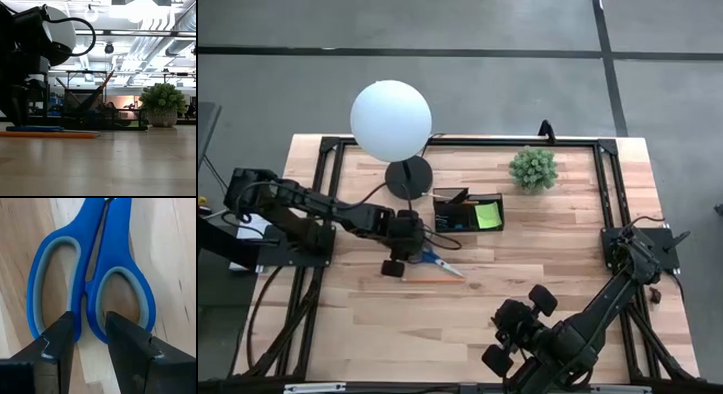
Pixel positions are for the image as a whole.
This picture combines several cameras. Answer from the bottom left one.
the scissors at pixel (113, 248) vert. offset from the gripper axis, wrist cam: 0.04 meters up.
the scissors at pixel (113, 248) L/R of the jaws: Right.
